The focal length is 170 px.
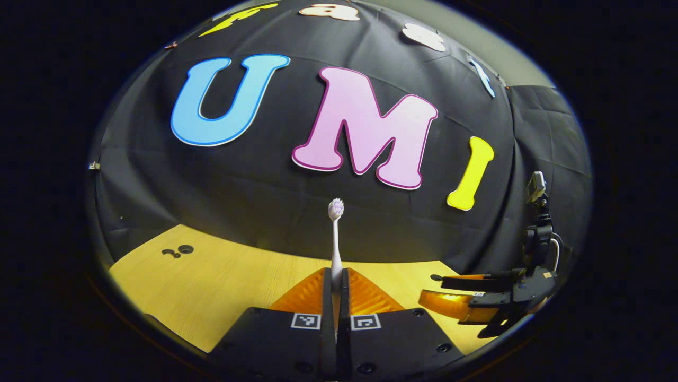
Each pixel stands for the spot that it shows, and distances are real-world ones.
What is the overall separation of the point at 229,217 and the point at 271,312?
1.489 ft

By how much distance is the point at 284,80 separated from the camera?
0.302 meters

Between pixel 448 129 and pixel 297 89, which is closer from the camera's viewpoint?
pixel 297 89

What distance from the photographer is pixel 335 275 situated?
0.126 meters

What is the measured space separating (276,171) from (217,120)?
0.219 metres

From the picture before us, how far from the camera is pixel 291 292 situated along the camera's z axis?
93 millimetres

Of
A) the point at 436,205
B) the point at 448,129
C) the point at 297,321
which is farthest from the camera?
the point at 436,205

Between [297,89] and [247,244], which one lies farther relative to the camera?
[247,244]

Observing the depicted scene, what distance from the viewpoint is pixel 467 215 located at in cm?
54.1

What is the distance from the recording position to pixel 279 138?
357mm

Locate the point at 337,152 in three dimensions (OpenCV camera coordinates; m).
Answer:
(-0.005, -0.116, 0.392)

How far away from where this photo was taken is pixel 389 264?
55.5cm

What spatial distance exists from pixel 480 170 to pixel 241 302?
0.858 meters

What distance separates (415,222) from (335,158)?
34.1cm

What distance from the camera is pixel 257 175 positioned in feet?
1.255

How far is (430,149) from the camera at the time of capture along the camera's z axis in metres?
0.423

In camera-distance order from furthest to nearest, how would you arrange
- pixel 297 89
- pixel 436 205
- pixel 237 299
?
pixel 436 205 → pixel 297 89 → pixel 237 299

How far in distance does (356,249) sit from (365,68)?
598 mm

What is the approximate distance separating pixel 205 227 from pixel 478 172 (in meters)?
0.988

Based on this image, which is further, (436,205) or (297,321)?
(436,205)

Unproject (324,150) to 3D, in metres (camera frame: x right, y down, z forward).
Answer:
(-0.033, -0.119, 0.385)

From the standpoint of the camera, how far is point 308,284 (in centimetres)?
10.7

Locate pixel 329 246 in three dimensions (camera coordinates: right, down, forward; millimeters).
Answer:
(-29, 178, 497)
